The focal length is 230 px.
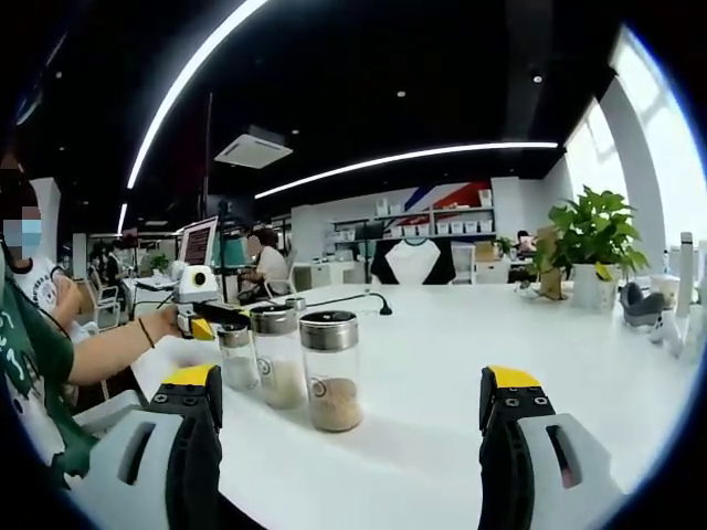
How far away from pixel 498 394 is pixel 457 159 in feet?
17.138

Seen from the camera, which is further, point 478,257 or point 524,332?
point 478,257

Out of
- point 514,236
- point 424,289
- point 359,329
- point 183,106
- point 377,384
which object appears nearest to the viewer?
point 377,384

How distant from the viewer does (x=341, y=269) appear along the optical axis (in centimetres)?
400.5

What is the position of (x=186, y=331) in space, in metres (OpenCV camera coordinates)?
(-0.236, 0.095, 0.262)

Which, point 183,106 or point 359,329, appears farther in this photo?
point 183,106

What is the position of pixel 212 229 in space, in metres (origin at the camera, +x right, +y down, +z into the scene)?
(-0.566, -0.149, 0.825)

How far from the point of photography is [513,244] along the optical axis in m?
2.601

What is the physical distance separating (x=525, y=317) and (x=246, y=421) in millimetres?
622

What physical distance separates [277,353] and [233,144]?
323.0cm

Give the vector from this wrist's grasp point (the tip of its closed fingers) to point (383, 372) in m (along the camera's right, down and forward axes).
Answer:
(0.037, 0.104, 0.191)

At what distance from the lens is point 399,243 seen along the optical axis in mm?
1348

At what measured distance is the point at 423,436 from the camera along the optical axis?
173 mm

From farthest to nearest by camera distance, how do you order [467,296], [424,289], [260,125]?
[260,125]
[424,289]
[467,296]

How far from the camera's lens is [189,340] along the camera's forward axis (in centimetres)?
42.8

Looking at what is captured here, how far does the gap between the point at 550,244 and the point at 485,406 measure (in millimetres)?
770

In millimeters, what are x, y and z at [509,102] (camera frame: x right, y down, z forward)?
(2062, -2131, 1937)

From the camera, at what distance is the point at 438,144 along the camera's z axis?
134.82 inches

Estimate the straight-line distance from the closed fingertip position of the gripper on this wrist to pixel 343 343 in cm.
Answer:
6.4

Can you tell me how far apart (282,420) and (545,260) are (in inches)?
32.85

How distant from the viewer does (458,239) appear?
15.346 ft

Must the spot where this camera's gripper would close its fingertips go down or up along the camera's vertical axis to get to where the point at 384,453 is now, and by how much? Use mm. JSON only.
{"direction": "down", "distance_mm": 113}

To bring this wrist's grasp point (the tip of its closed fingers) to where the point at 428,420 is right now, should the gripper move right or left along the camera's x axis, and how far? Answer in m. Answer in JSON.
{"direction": "right", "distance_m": 0.070}

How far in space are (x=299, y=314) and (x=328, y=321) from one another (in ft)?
0.961

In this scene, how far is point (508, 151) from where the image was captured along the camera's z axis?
349.3 cm

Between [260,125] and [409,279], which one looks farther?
[260,125]

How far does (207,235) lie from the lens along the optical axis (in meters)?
0.836
